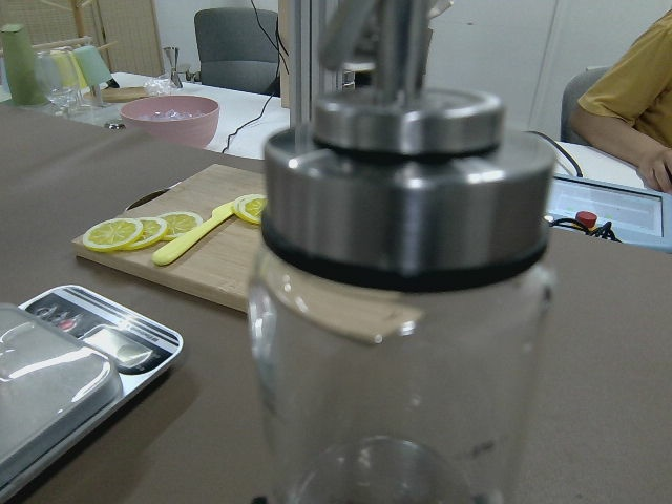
<question>How far does the surface at (546, 68) lie from the point of view of this shot? In meters, please.</question>
<answer>2.15 m</answer>
<question>What's the spatial distance between the surface at (529, 81) and the surface at (41, 54)? In meters, please.</question>
<answer>1.94 m</answer>
<question>I want the one farther from the camera, the surface at (600, 46) or the surface at (532, 437).</question>
<answer>the surface at (600, 46)</answer>
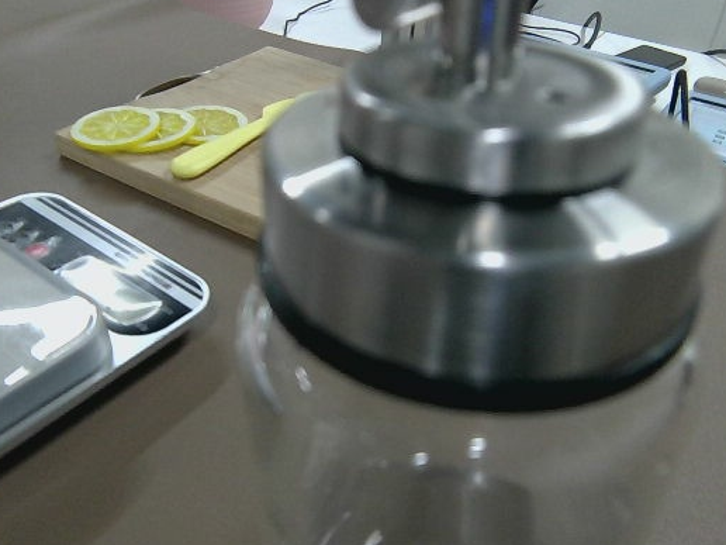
<question>How far does the surface at (232, 338) lie from the point of view of this shot? In meters, please.</question>
<answer>0.32 m</answer>
<question>What's the spatial distance between the surface at (142, 385) and the surface at (142, 128)? In meters, please.</question>
<answer>0.21 m</answer>
<question>I want the one farther from the camera, the surface at (142, 128) or the surface at (142, 385).</question>
<answer>the surface at (142, 128)</answer>
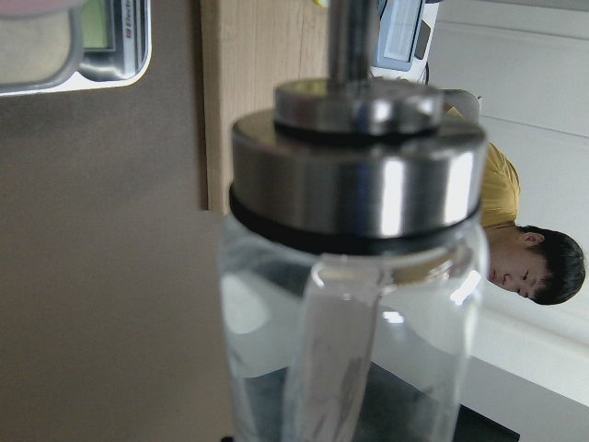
<question>How far does the surface at (185, 210) lie from the point of view of this shot? In meters, please.</question>
<answer>0.34 m</answer>
<question>What's the spatial distance between the surface at (185, 210) and the surface at (500, 35)? In meters, please.</question>
<answer>2.20 m</answer>
<question>I want the one farther from the camera, the surface at (259, 355) or the surface at (484, 84).</question>
<answer>the surface at (484, 84)</answer>
